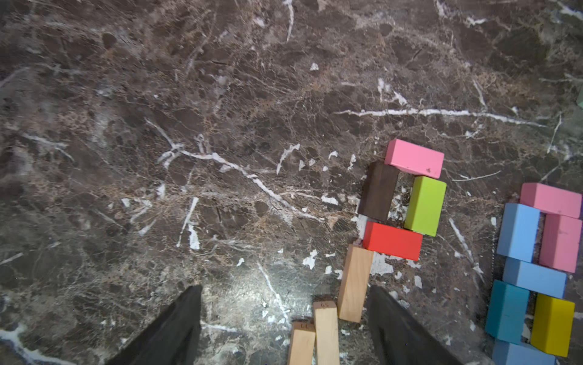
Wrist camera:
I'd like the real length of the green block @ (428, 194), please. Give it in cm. 6.1 centimetres
